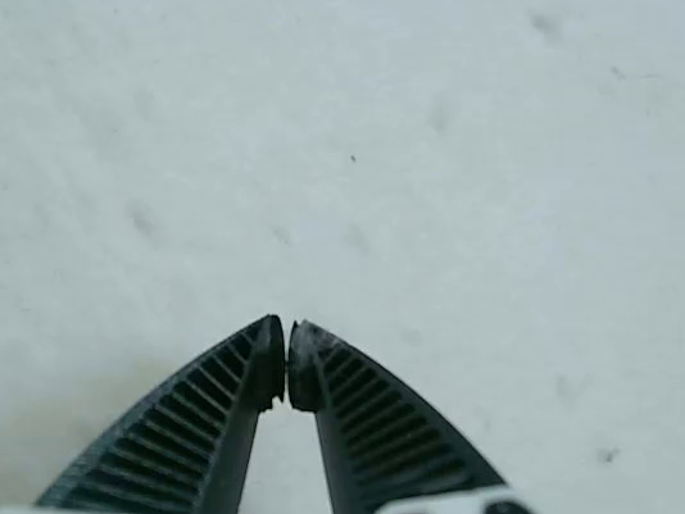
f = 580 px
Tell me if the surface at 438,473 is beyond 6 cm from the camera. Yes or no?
Yes.
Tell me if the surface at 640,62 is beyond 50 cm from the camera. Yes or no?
No.
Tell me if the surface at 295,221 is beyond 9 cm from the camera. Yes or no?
Yes.
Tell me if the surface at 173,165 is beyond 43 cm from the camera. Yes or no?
No.
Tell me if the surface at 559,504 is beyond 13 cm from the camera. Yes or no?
Yes.
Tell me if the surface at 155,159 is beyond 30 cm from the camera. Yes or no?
No.
